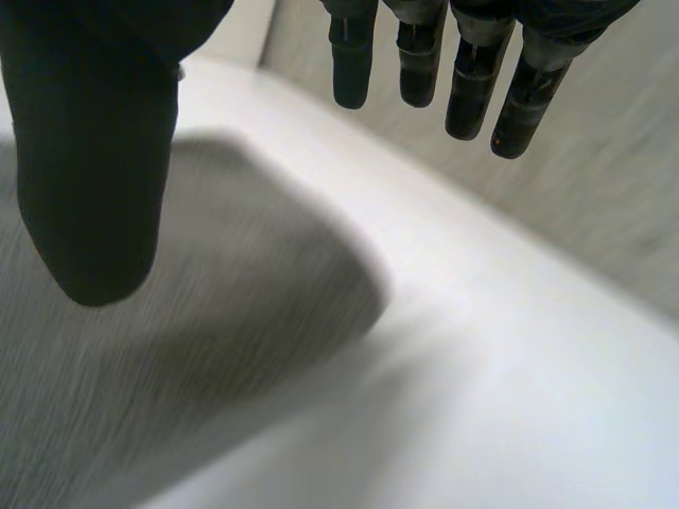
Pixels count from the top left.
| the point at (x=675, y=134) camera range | 0.483 meters |
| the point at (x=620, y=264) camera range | 0.537 meters |
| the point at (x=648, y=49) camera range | 0.487 meters |
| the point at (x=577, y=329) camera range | 0.443 meters |
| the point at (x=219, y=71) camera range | 0.782 meters |
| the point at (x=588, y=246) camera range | 0.558 meters |
